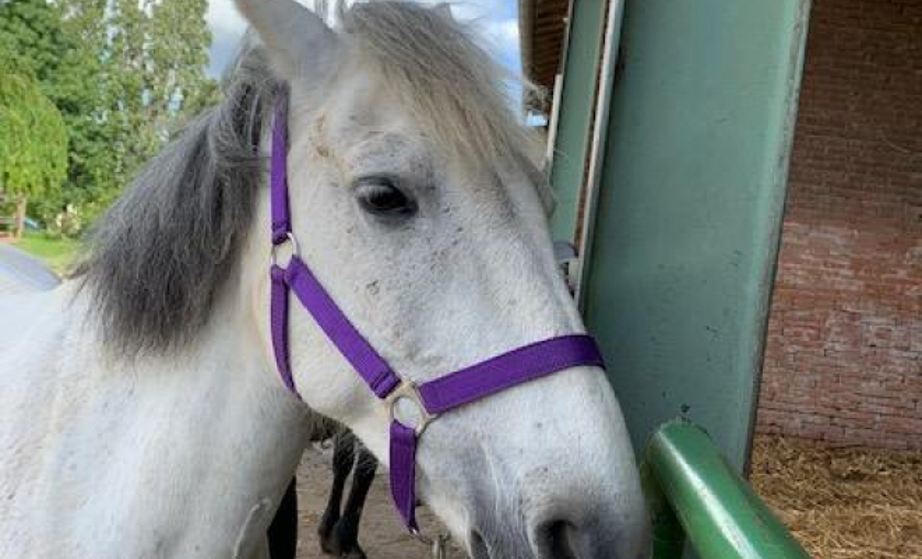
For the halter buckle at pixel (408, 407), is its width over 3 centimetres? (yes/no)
yes

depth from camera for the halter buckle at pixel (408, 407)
roughly 125.1 centimetres

